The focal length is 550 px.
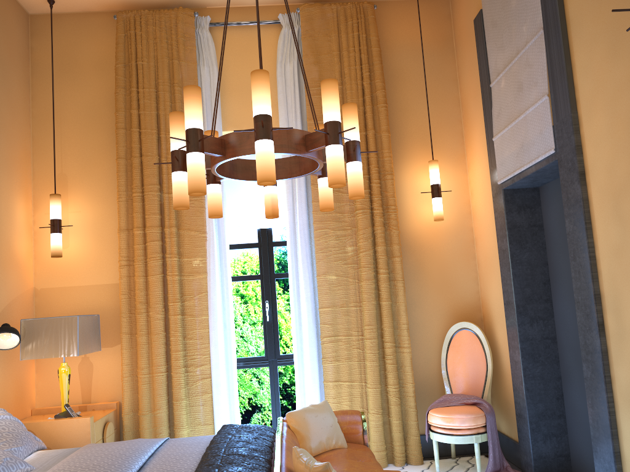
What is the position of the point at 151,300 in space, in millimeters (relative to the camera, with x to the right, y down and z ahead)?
(-1362, 444, 4533)

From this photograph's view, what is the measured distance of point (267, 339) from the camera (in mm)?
4992

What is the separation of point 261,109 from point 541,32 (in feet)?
6.72

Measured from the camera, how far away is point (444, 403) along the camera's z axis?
14.3ft

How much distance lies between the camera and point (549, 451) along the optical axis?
13.1 feet

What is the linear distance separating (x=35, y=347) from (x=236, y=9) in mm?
3407

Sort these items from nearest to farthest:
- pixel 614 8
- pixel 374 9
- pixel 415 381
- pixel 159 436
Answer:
1. pixel 614 8
2. pixel 159 436
3. pixel 415 381
4. pixel 374 9

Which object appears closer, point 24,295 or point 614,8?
point 614,8

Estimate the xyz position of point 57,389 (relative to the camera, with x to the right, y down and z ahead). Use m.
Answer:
(-2.18, 1.21, 4.63)

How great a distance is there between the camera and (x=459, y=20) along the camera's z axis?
4.99 m

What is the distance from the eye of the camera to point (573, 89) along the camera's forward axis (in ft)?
10.4

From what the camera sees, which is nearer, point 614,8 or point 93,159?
point 614,8

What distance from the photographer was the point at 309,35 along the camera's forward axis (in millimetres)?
4914

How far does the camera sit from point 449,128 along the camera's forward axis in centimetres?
506

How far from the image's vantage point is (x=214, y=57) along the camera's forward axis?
4924mm

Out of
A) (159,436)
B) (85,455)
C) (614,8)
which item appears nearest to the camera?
(614,8)

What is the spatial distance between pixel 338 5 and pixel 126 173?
95.0 inches

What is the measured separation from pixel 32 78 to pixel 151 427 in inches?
128

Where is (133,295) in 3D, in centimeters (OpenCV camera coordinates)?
(-153, 41, 461)

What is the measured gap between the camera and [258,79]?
8.25 feet

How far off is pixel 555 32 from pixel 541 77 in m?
0.29

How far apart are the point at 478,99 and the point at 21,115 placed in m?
3.92

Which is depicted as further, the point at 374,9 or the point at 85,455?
the point at 374,9
